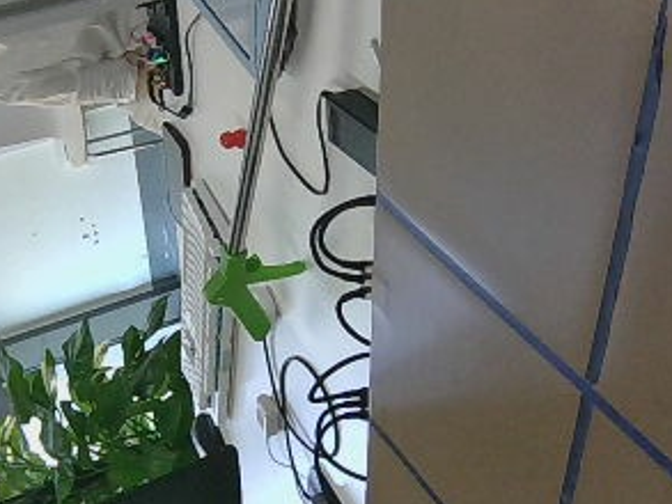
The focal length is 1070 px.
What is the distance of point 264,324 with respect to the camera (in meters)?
1.21

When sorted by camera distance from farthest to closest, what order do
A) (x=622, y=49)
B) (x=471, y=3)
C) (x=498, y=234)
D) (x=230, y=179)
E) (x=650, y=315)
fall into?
1. (x=230, y=179)
2. (x=498, y=234)
3. (x=471, y=3)
4. (x=650, y=315)
5. (x=622, y=49)

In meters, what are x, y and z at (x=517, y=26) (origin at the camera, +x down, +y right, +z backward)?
(-0.124, 0.098, -0.601)

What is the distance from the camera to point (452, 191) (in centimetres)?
71.2

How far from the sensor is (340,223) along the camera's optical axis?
1.02m

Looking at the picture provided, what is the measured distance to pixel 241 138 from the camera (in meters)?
1.18

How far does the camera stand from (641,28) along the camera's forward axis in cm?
52.1

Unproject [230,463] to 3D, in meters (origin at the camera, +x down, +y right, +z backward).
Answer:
(0.230, -0.114, -1.147)

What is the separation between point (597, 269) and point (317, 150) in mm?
487

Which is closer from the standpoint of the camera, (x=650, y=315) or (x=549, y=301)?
(x=650, y=315)

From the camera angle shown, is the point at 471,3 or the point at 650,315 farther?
the point at 471,3

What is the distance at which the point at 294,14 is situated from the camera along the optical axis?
1009 millimetres

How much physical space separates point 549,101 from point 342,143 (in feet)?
1.18

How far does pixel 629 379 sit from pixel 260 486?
1.05 meters

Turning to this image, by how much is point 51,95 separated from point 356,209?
0.90m

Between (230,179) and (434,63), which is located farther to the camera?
(230,179)

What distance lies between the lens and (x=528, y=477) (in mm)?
741

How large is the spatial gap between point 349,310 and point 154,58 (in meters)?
0.53

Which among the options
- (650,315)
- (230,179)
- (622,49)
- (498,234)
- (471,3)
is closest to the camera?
(622,49)

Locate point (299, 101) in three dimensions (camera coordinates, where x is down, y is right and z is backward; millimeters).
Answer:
(-148, -36, -1053)

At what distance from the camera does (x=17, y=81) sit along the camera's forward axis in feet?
5.41

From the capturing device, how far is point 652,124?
53.4 cm

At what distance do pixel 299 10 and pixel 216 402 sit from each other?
0.77 m
